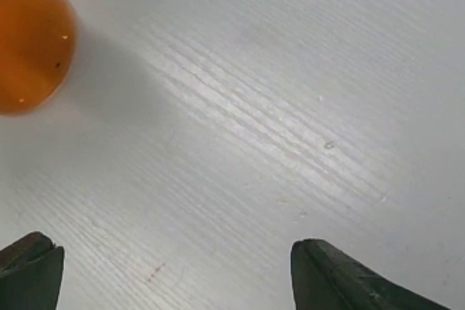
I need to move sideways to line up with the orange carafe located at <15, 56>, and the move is 8.8 cm to the left.
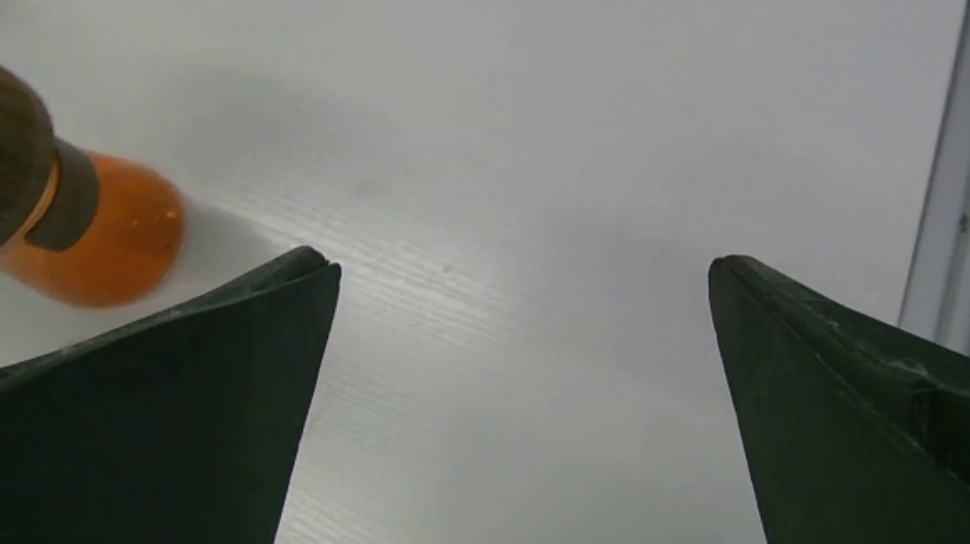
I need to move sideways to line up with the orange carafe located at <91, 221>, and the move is 21.6 cm to the left.
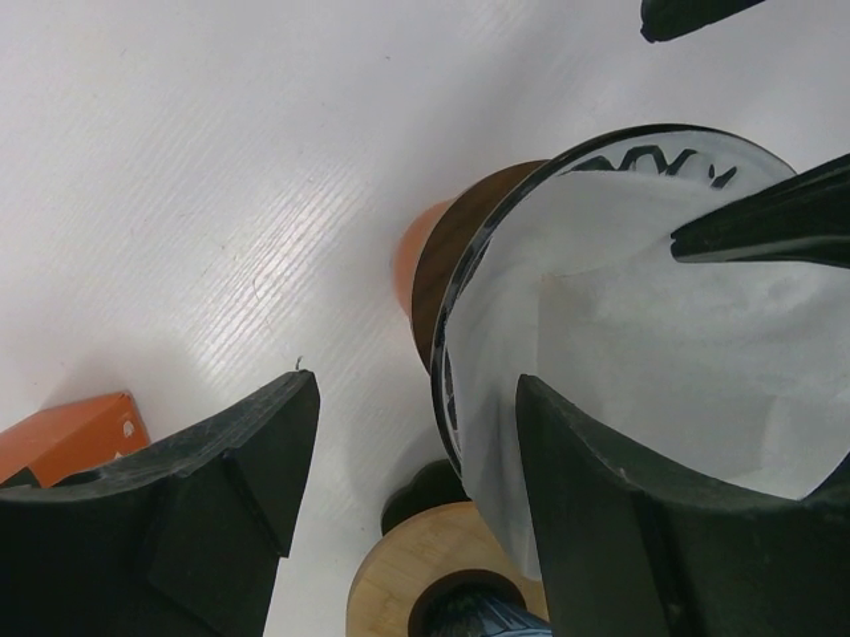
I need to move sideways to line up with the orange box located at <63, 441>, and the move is 16.8 cm to the left.
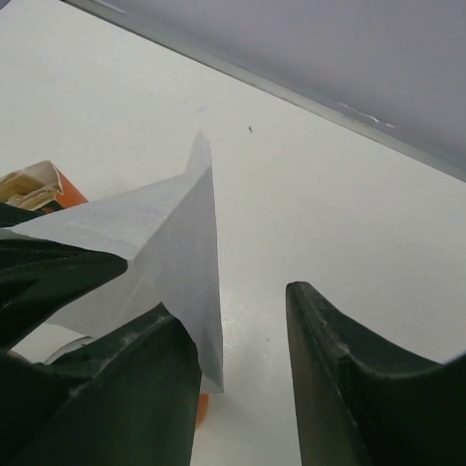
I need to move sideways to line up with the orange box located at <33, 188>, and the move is 23.8 cm to the left.
